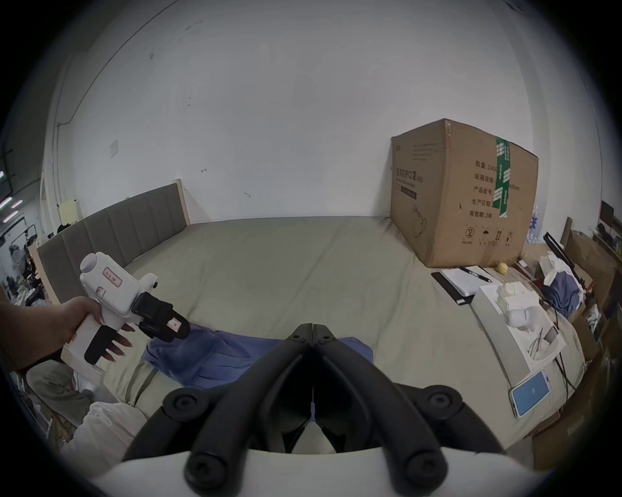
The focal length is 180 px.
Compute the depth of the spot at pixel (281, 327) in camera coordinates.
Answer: ~387 mm.
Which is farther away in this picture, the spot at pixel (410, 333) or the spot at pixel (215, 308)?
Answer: The spot at pixel (215, 308).
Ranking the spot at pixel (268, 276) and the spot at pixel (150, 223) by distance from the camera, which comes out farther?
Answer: The spot at pixel (150, 223).
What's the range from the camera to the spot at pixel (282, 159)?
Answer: ~1030 mm.
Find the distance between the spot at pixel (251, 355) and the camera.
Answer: ~307 mm.
